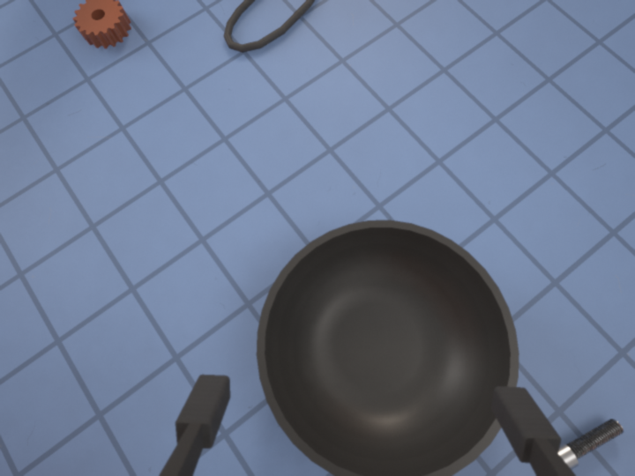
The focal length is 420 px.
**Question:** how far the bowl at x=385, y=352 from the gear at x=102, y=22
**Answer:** ~21.9 cm

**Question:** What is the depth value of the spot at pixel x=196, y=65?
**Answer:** ~22.4 cm

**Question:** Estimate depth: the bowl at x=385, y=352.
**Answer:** ~17.5 cm

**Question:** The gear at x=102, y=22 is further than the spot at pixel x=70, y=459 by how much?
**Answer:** ~5.2 cm

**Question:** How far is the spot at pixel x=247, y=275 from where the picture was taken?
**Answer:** ~19.0 cm

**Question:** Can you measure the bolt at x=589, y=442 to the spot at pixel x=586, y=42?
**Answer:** ~19.4 cm

